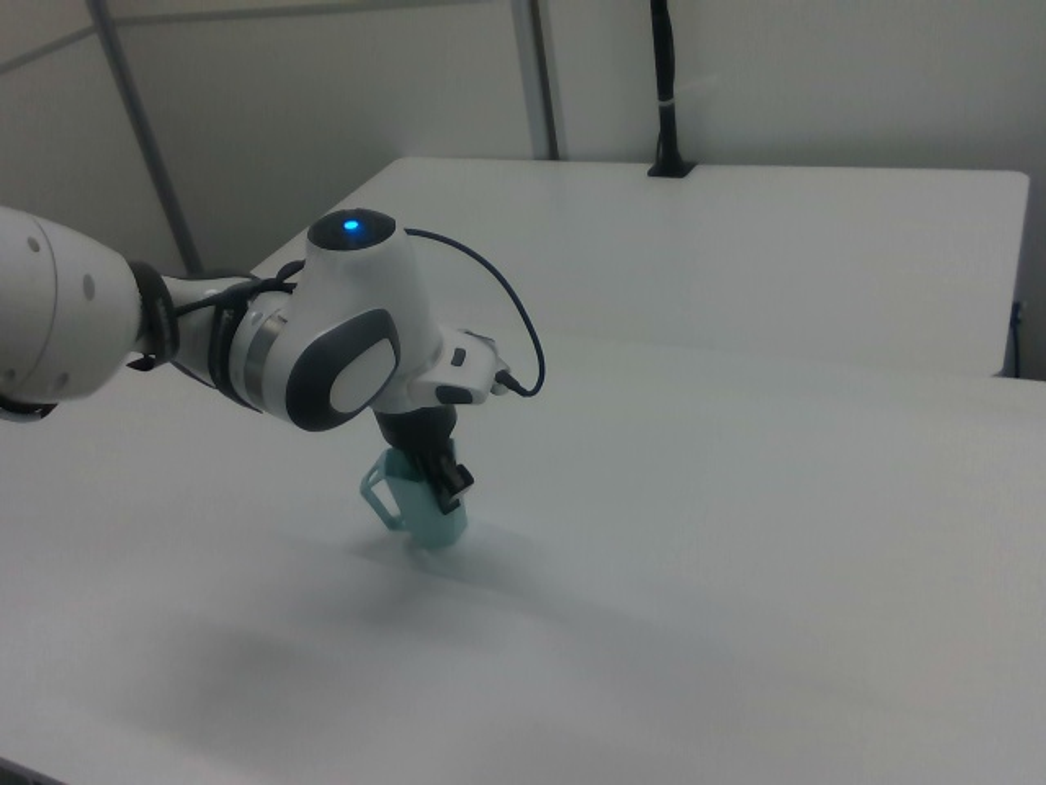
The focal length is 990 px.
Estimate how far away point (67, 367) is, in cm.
55.8
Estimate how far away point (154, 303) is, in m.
0.738
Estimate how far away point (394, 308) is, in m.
0.794
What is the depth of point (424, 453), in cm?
94.6
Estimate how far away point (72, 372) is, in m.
0.563
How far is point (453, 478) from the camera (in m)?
0.931
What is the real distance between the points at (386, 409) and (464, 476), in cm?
11.0
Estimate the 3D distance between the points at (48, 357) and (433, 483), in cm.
47.7
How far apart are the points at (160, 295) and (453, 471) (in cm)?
31.6
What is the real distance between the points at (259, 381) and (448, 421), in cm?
21.5
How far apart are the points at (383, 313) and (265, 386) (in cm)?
10.8
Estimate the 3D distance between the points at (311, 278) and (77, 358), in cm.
22.8
